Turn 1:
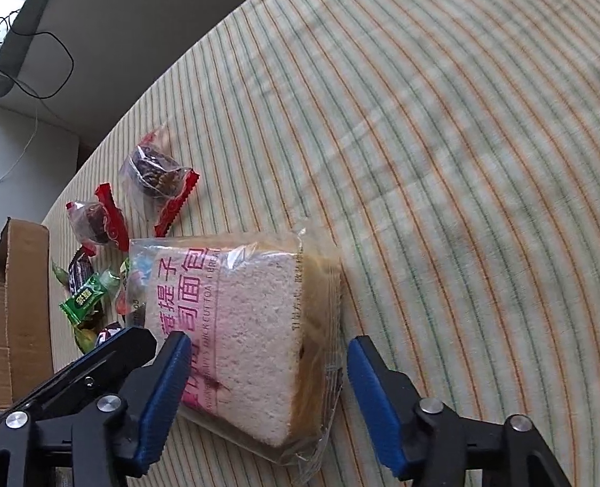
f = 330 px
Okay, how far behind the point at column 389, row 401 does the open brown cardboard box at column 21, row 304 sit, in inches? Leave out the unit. 8.0
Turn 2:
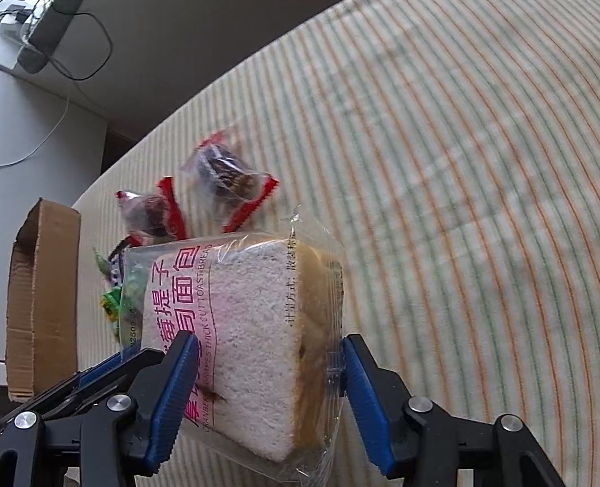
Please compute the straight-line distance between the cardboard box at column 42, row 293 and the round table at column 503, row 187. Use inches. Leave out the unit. 16.4
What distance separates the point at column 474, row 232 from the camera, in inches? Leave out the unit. 5.3
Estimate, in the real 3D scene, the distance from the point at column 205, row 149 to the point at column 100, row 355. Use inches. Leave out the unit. 8.9
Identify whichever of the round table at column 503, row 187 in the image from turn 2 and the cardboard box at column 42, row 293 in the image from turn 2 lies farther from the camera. cardboard box
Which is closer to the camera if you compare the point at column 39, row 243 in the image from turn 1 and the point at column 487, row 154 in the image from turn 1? point at column 487, row 154 in the image from turn 1
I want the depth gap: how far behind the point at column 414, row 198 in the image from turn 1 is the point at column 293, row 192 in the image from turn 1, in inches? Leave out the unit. 1.1
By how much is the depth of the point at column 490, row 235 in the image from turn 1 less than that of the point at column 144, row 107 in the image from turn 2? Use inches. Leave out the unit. 23.2
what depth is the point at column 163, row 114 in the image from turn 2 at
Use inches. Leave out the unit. 28.7
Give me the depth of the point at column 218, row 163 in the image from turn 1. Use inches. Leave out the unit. 6.9
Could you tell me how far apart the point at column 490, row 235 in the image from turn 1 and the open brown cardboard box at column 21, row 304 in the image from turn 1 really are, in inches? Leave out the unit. 17.2
